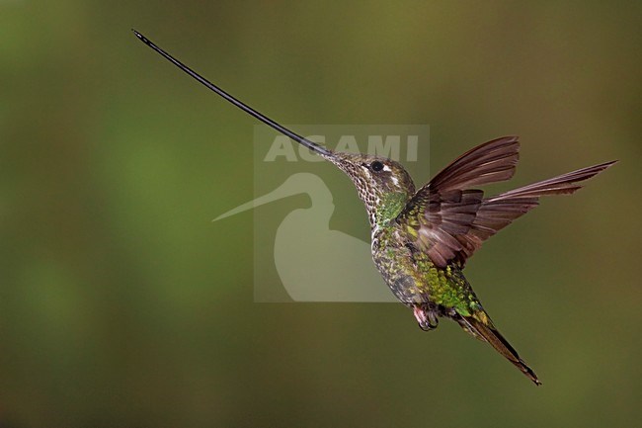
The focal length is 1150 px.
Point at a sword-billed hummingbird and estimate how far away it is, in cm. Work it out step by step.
Pixel: (434, 219)
Endpoints: (133, 30), (536, 378)
Size in pixels = sqrt((536 - 133)**2 + (378 - 30)**2) = 532 px
Actual size ~ 20.8 cm
Distance = focal length * actual size / size in pixels = 1150 * 20.8 / 532 = 45.0 cm
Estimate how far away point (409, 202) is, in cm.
45.2
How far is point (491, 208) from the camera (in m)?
0.450
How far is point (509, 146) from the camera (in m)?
0.406
